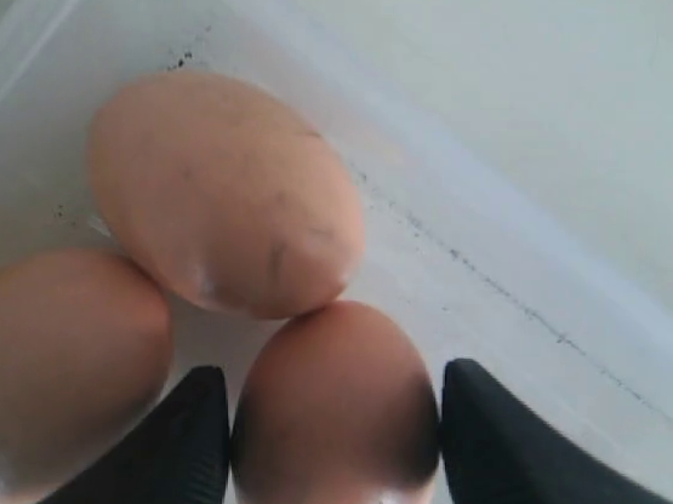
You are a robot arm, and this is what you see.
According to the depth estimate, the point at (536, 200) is 15.1 centimetres from the camera.
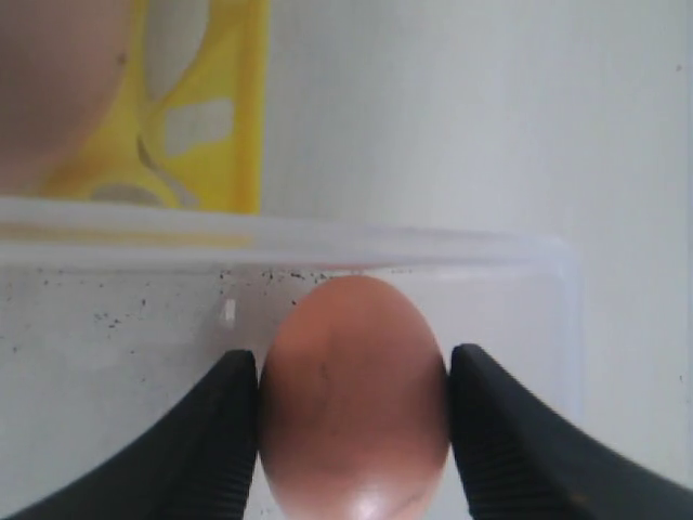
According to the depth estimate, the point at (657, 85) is 26.0 centimetres from the camera.
